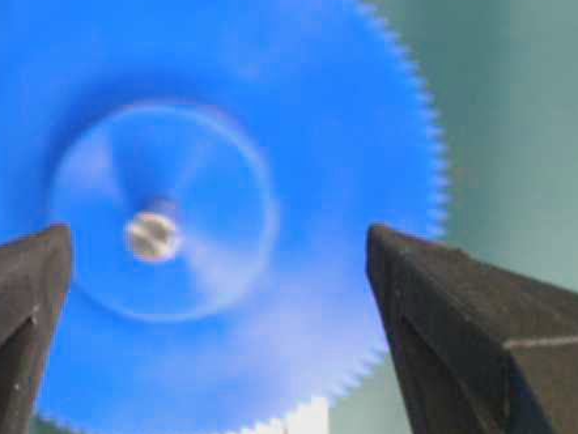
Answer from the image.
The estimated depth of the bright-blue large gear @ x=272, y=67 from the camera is 8.7 in.
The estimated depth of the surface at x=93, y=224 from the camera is 8.7 in.
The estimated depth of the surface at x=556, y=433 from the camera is 3.4 in.
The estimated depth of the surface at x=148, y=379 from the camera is 9.6 in.
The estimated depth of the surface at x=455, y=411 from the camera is 5.2 in.
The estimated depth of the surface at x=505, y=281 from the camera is 4.8 in.
